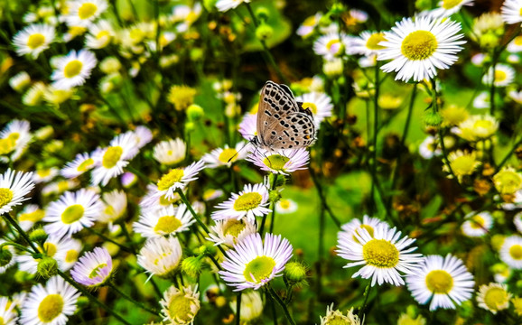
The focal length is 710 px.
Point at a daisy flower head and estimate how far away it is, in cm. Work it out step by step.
Pixel: (421, 47)
Edges: (377, 59), (462, 34)
Apparent span = √((462 - 377)² + (59 - 34)²) = 89 px
Real span ≈ 1.9 cm
Depth = focal length × real span / apparent span = 710 × 1.9 / 89 = 15.2 cm
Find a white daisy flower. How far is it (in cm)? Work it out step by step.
Pixel: (379, 255)
Edges: (338, 245), (421, 262)
Apparent span = √((421 - 338)² + (262 - 245)²) = 85 px
Real span ≈ 1.6 cm
Depth = focal length × real span / apparent span = 710 × 1.6 / 85 = 13.4 cm
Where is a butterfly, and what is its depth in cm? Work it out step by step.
Pixel: (283, 120)
Edges: (266, 81), (294, 148)
Apparent span = √((294 - 266)² + (148 - 81)²) = 73 px
Real span ≈ 1.5 cm
Depth = focal length × real span / apparent span = 710 × 1.5 / 73 = 14.6 cm
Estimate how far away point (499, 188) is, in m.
0.161
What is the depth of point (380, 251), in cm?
13.6
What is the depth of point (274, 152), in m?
0.154
